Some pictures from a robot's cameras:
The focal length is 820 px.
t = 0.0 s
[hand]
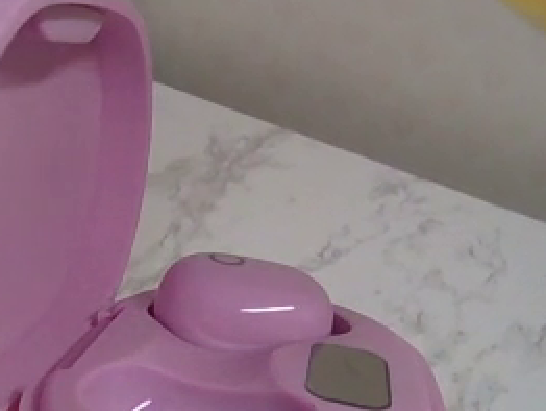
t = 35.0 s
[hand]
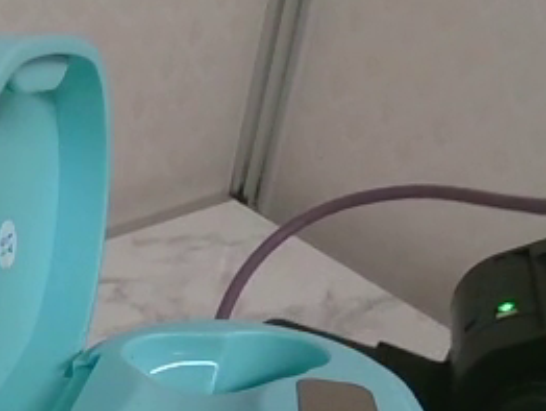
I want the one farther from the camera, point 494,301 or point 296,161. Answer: point 296,161
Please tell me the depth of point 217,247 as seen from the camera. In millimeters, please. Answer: 857 mm
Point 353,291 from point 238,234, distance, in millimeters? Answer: 142 mm
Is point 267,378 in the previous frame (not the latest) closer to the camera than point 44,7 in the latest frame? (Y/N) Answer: Y
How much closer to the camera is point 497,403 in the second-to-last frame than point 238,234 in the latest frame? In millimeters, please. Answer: 377 mm
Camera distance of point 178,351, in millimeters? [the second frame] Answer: 102 mm
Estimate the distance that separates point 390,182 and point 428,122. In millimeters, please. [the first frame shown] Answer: 99 mm
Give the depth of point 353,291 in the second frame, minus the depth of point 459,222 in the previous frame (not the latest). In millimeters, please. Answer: 158 mm
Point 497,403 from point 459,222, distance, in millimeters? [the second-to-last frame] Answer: 199 mm
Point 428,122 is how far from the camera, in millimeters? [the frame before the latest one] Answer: 784 mm
